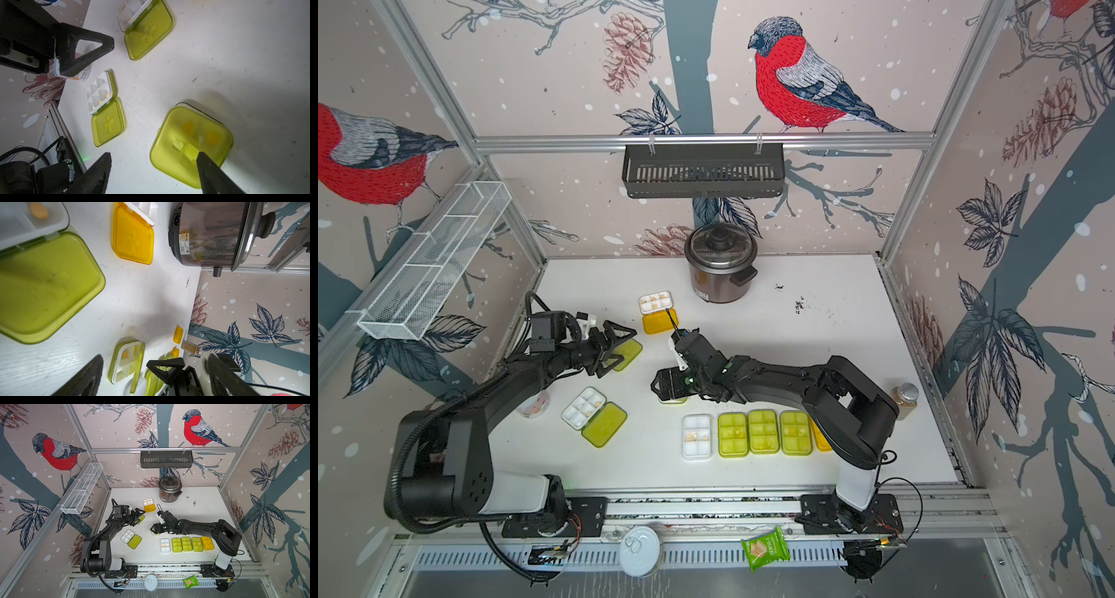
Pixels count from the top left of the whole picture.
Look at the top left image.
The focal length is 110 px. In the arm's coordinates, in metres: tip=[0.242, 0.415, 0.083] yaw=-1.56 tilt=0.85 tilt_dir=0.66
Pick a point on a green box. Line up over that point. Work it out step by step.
Green box: at (191, 144)
Going straight down, the gripper lands at: (182, 143)
Error right in the image ≈ 0.018 m
Error up in the image ≈ 0.004 m
Image right, in the arm's axes = (cos(yaw), sin(yaw)) = (cos(-1.56), sin(-1.56)) = (0.011, -1.000)
Image up, in the arm's axes = (-sin(yaw), cos(yaw)) = (1.000, 0.011)
Move = error right × image right + error up × image up = 0.018 × (0.011, -1.000) + 0.004 × (1.000, 0.011) = (0.004, -0.018) m
Target = tip + move = (0.242, 0.415) + (0.004, -0.018) = (0.246, 0.397) m
Distance to move = √(0.004² + (-0.018)²) = 0.018 m
Lined up already (within 0.02 m)? 0.018 < 0.02, so yes
